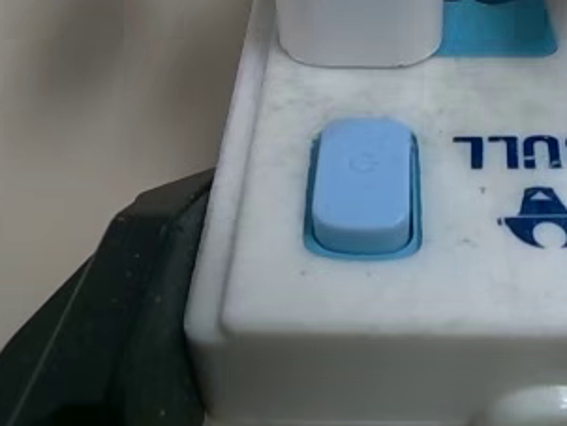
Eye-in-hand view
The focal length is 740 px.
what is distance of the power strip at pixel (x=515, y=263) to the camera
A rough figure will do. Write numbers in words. seventy-eight millimetres
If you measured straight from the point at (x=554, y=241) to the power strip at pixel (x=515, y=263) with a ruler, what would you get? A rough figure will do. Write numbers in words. five millimetres
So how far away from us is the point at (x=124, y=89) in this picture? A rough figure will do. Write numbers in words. one hundred forty-six millimetres
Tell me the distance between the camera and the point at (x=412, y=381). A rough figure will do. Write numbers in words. eighty millimetres
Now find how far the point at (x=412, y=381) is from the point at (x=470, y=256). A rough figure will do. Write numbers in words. fifteen millimetres
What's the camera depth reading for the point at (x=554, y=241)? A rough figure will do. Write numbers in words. seventy-nine millimetres
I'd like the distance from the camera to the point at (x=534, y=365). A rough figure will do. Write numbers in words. seventy-six millimetres
